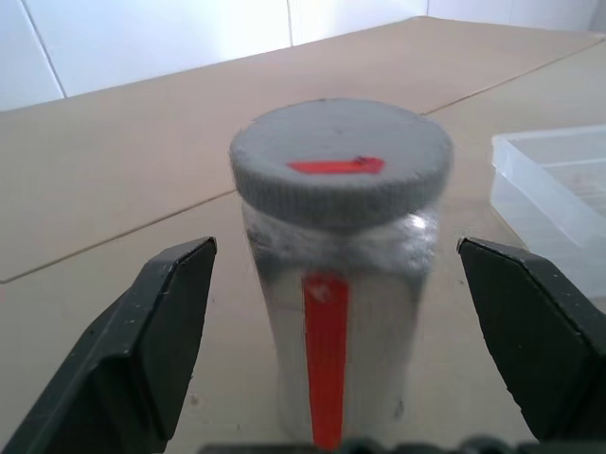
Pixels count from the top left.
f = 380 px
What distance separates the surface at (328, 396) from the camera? Approx. 0.098 m.
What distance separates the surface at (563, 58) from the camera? Approx. 0.513 m.
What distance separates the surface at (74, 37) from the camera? Approx. 0.502 m.
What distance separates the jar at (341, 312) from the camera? Approx. 0.081 m.
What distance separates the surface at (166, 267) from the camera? Approx. 0.075 m.
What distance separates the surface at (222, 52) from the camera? Approx. 0.632 m.
